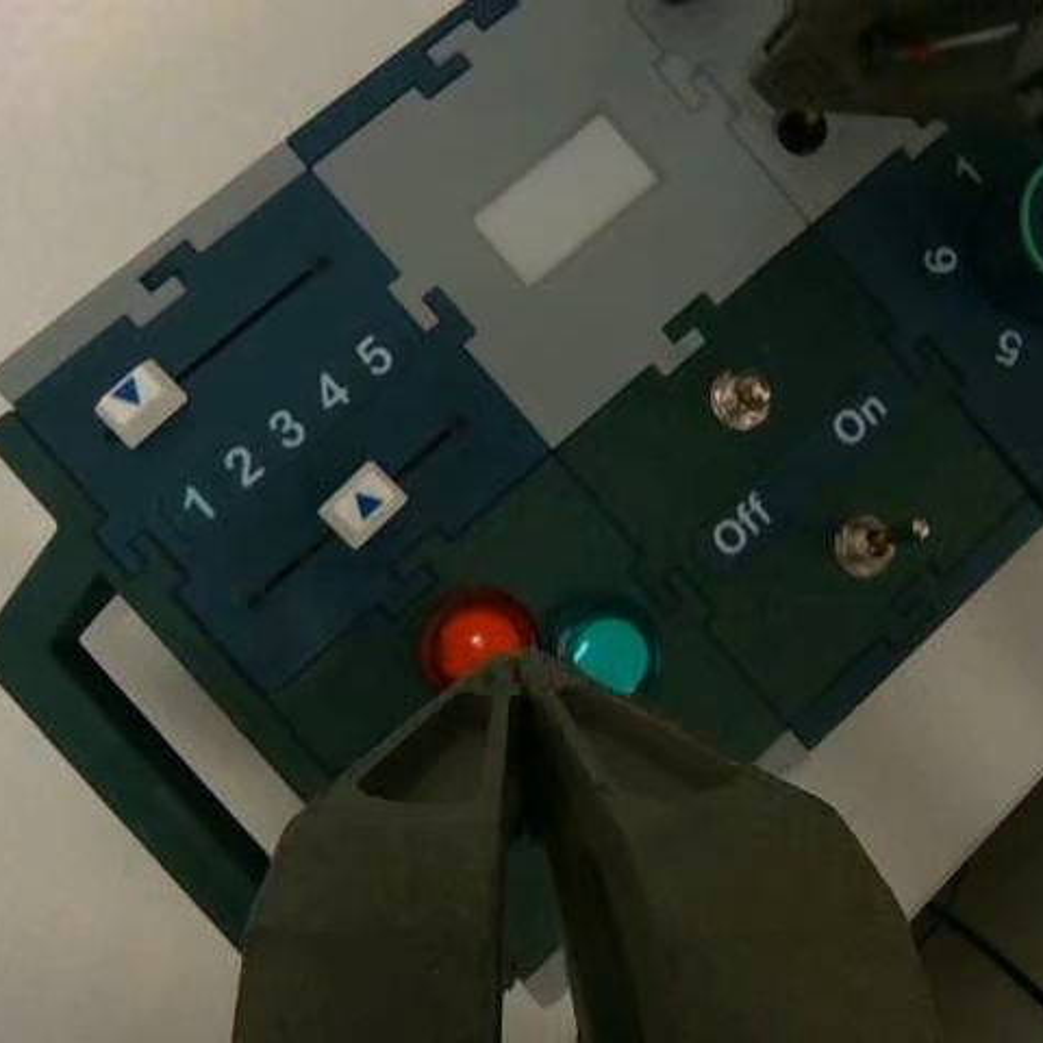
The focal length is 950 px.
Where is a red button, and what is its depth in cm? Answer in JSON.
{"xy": [479, 631], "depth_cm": 23.8}
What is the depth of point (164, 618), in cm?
23.8
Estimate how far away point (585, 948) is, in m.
0.107
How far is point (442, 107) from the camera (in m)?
0.252
